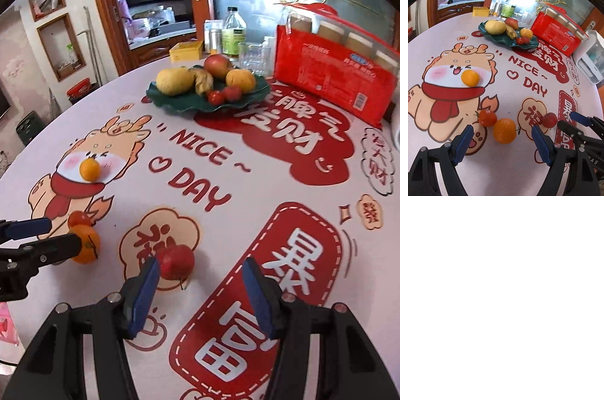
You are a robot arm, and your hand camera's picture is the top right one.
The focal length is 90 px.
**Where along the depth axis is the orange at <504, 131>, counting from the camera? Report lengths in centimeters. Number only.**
12.3

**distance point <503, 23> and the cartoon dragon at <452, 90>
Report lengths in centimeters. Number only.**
27.5

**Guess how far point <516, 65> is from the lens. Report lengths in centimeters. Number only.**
23.9

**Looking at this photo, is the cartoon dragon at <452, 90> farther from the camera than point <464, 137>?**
yep

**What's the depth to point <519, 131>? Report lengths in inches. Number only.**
6.5

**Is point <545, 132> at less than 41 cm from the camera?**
yep

